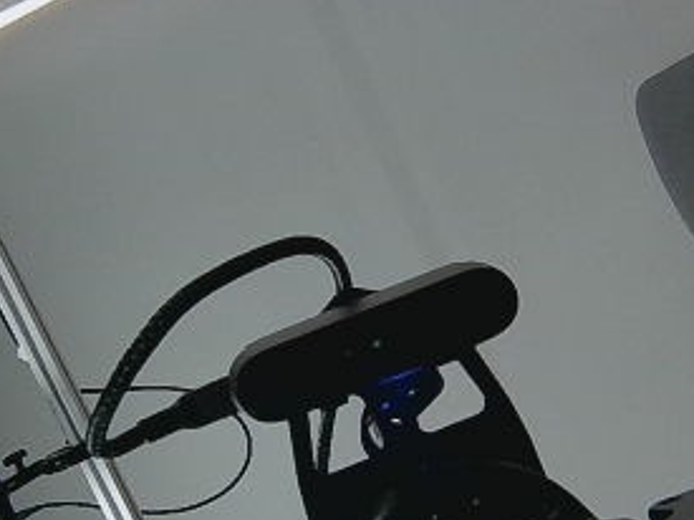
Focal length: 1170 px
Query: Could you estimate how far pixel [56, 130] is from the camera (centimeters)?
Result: 259 cm
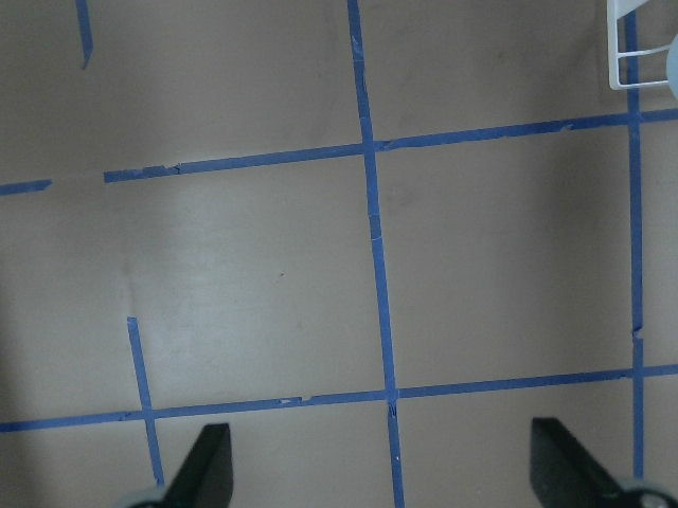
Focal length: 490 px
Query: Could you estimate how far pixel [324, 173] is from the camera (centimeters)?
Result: 46 cm
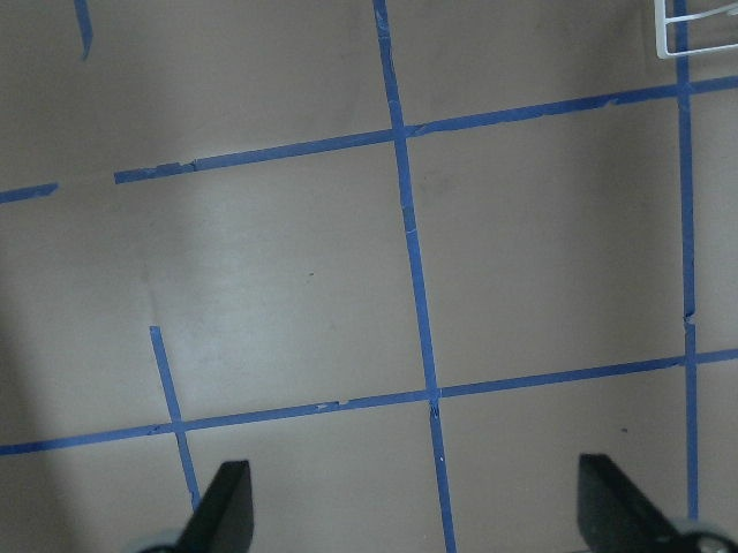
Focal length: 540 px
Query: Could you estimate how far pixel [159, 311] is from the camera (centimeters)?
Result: 49 cm
